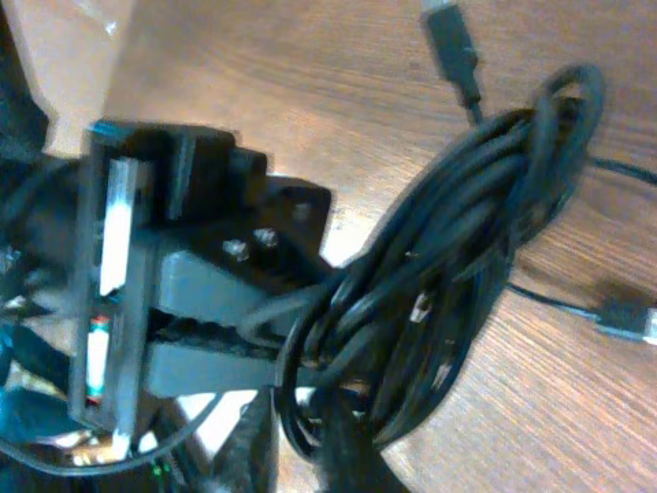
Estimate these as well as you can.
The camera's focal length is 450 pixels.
How far is the plug at (635, 322) in front of your fingers, counting only the direction they point? Answer: Approx. 8 cm.
The plug at (635, 322) is to the right of the end effector, true? (yes/no) Answer: Yes.
